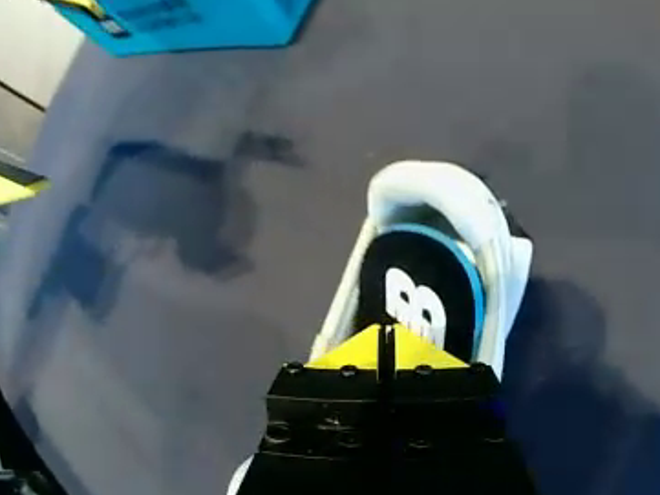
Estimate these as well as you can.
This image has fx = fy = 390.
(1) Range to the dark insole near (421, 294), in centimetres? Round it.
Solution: Approximately 15 centimetres.
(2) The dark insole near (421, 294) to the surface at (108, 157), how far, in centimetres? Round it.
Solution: Approximately 43 centimetres.
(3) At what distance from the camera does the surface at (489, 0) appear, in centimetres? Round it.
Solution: Approximately 25 centimetres.
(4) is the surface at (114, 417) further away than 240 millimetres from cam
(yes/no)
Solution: Yes.
